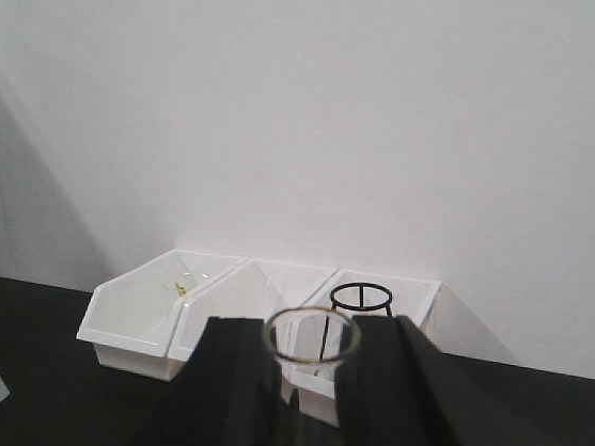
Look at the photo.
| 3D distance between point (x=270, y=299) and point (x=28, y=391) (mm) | 372 |
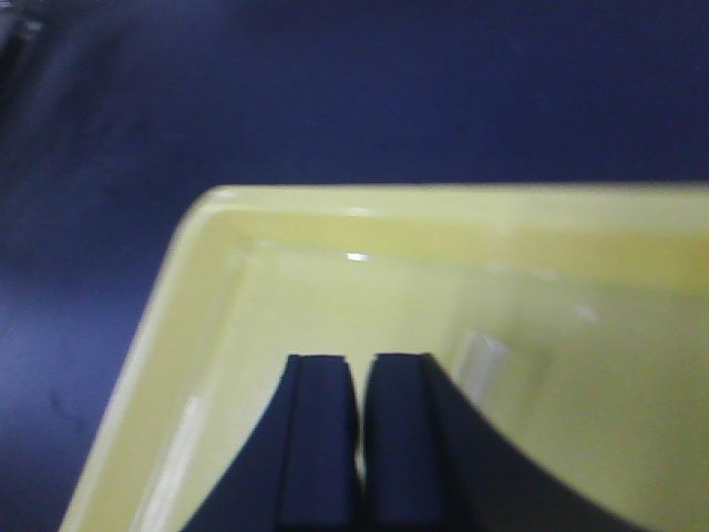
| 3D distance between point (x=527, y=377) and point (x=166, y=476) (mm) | 210 |
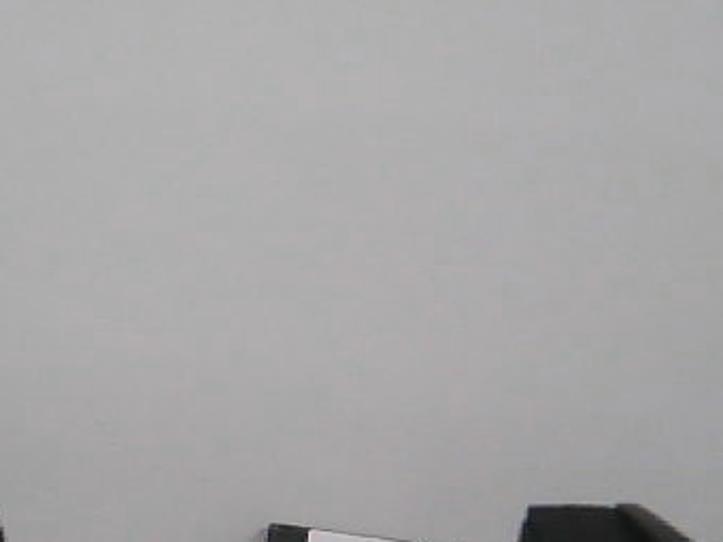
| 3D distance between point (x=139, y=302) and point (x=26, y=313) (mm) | 88 |
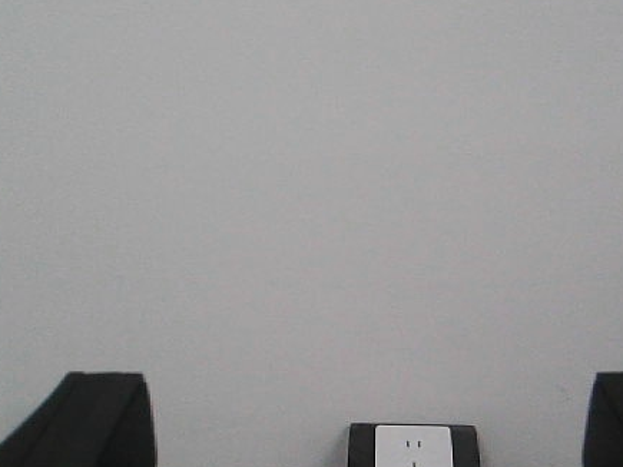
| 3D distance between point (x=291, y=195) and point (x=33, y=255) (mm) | 301 |
